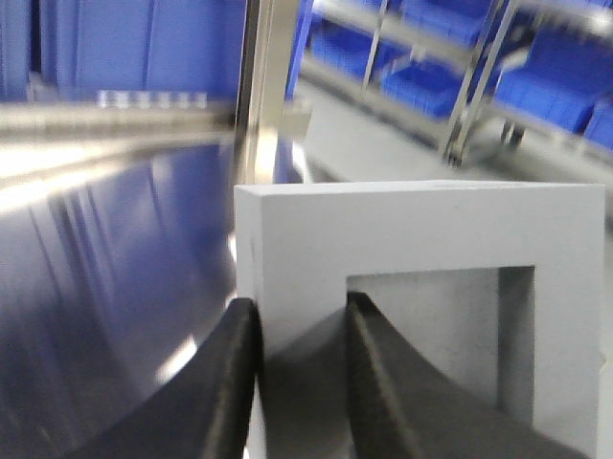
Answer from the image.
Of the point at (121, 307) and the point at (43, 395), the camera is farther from the point at (121, 307).
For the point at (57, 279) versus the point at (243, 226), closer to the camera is the point at (243, 226).
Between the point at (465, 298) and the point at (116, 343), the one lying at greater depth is the point at (116, 343).
